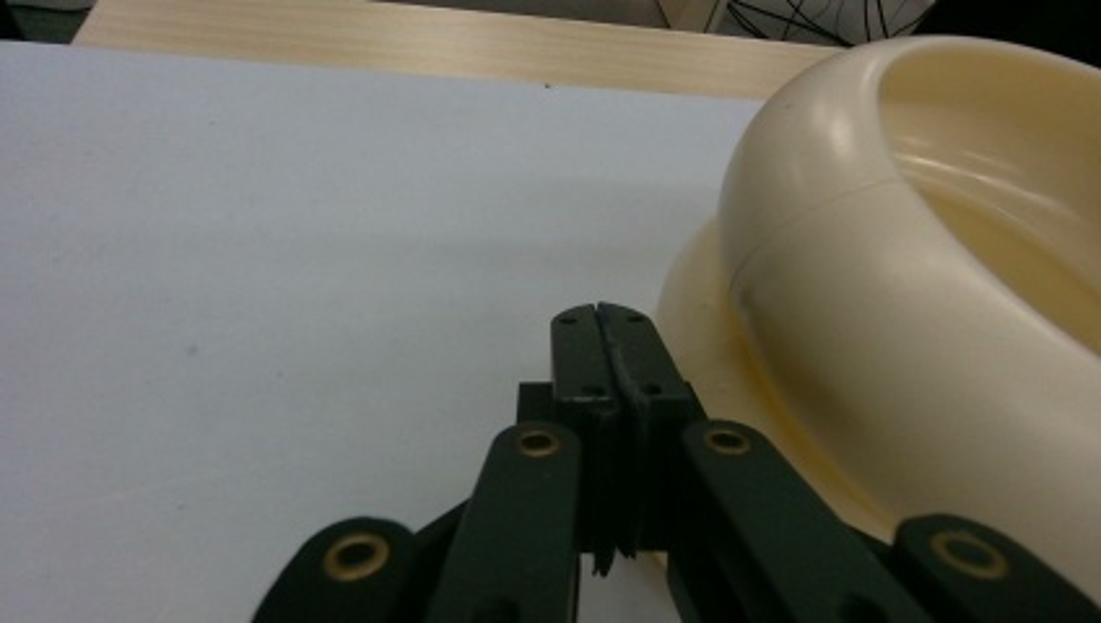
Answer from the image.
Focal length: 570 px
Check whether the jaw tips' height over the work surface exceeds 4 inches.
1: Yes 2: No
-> 2
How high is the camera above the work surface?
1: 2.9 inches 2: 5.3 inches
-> 2
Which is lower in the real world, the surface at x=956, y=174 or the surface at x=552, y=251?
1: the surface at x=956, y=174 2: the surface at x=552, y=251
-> 2
